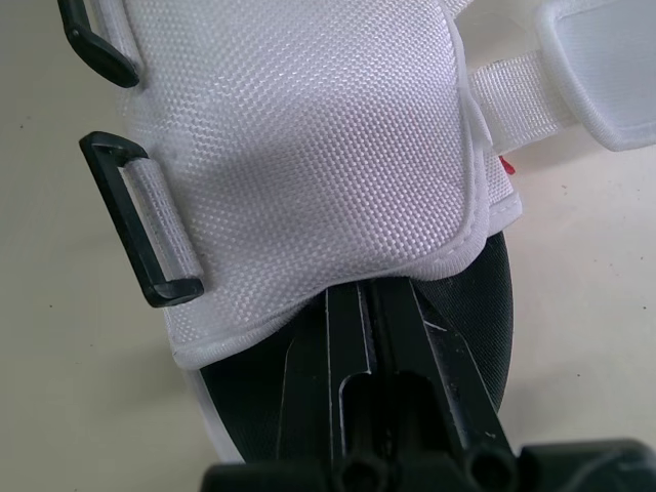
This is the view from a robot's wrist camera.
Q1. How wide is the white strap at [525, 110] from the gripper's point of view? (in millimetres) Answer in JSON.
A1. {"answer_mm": 19}

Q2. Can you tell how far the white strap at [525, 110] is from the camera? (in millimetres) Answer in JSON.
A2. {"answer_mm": 95}

